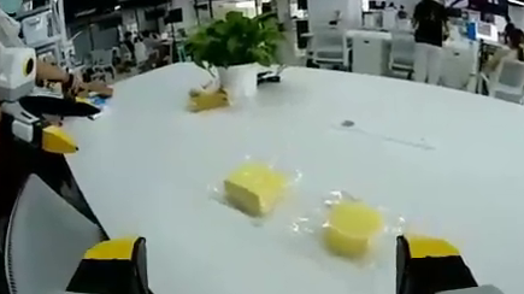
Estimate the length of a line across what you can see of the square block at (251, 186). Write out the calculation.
Actual size: about 9.6 cm
Edges: (229, 175), (279, 200)
Apparent size = sqrt((279 - 229)^2 + (200 - 175)^2) = 56 px
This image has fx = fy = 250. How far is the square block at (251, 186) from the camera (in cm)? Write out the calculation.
Distance from the camera = focal length * actual size / apparent size = 250 * 9.6 / 56 = 42.9 cm
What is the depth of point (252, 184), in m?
0.404
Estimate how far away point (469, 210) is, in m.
0.325
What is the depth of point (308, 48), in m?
3.715
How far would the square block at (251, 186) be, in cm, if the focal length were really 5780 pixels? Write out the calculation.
Distance from the camera = focal length * actual size / apparent size = 5780 * 9.6 / 56 = 990.9 cm
